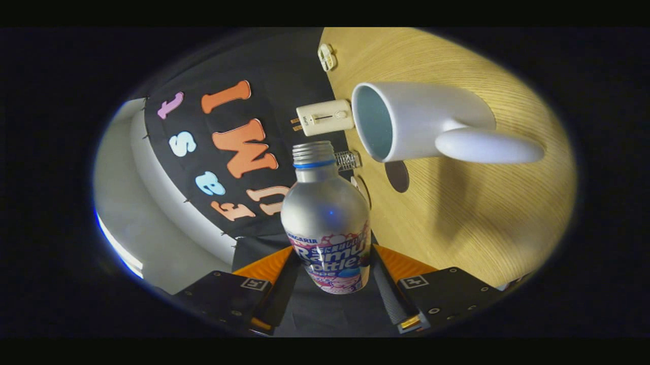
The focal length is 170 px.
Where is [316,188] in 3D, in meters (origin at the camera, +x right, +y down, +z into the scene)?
(-0.008, 0.000, 0.106)

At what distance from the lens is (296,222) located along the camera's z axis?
0.104 metres

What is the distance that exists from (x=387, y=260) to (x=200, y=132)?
1.035 metres

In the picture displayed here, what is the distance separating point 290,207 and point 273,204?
1.187 meters

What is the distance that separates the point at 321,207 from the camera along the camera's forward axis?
10.1 cm

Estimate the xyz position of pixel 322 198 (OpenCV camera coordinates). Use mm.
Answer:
(-4, 7, 103)

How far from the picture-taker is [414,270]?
0.293ft

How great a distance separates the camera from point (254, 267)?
0.099 metres

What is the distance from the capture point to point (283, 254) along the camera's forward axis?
124mm

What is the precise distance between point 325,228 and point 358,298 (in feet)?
3.956

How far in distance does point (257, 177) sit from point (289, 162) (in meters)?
0.247

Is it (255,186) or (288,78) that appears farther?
(255,186)

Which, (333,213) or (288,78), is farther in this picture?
(288,78)

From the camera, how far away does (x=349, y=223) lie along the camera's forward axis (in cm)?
10.4

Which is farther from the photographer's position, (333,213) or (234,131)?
(234,131)

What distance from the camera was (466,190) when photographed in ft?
0.460

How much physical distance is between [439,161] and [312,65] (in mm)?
733

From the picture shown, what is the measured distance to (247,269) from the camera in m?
0.094

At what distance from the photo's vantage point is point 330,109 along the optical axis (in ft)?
1.442

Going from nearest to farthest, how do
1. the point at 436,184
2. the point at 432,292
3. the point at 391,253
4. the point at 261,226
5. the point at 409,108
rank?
the point at 432,292, the point at 409,108, the point at 391,253, the point at 436,184, the point at 261,226

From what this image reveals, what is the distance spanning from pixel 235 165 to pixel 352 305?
4.359ft

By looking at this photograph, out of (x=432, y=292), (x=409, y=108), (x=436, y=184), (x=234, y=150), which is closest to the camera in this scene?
(x=432, y=292)

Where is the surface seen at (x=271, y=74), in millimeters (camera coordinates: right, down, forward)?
(-260, -596, 543)
